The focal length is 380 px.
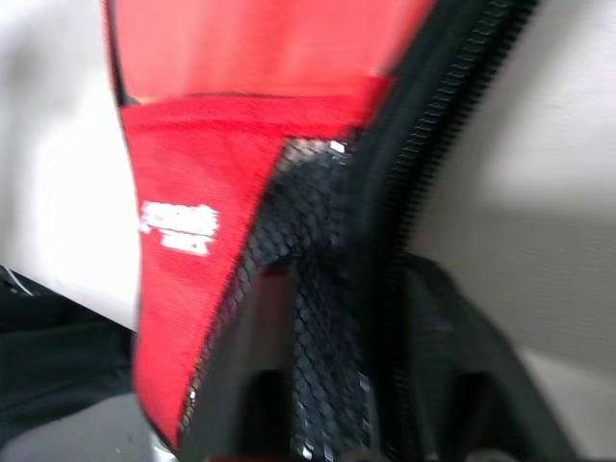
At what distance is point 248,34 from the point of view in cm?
11.1

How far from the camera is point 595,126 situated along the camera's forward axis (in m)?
0.09

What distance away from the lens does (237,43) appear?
11.3 centimetres

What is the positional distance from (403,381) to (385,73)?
0.07 metres

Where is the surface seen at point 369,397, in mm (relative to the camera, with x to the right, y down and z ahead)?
(15, 39, 88)

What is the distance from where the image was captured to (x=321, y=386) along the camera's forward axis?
0.09 meters

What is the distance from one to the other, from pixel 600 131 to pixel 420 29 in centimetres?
5.1

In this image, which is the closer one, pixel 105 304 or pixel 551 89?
pixel 551 89

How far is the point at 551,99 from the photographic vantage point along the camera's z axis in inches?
3.71

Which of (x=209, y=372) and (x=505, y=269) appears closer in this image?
(x=209, y=372)

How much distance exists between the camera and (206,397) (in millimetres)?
65

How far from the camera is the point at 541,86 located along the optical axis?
95 millimetres

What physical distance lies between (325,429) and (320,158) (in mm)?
67

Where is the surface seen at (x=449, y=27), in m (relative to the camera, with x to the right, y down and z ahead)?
(0.030, -0.042, 0.077)

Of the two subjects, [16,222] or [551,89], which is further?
[16,222]

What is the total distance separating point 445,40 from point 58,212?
0.25m

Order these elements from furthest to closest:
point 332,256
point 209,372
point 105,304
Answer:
1. point 105,304
2. point 332,256
3. point 209,372

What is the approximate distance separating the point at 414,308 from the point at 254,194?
5.5 centimetres

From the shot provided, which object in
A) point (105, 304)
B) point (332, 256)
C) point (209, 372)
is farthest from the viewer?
point (105, 304)

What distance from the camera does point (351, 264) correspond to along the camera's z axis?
9.0cm

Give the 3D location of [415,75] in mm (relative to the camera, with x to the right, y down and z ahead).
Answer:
(24, -33, 81)

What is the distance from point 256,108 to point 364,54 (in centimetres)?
3.4

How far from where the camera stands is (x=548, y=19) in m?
0.09
